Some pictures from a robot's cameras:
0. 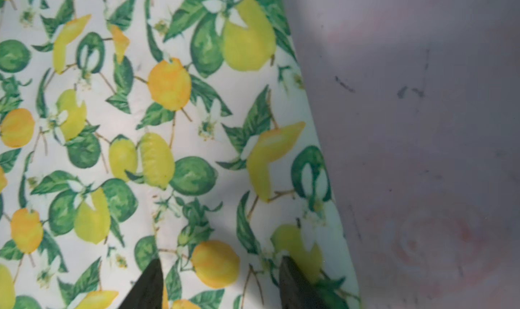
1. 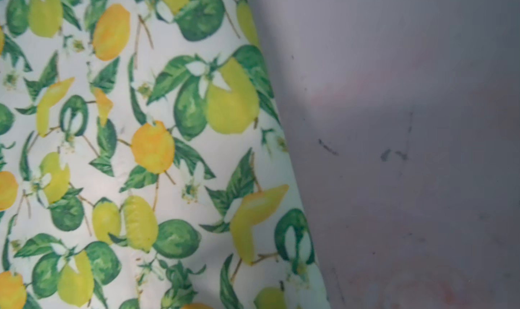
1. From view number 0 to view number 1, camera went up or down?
up
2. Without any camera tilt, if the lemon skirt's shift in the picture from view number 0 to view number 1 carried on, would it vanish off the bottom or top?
bottom
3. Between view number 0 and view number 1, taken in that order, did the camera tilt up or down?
up
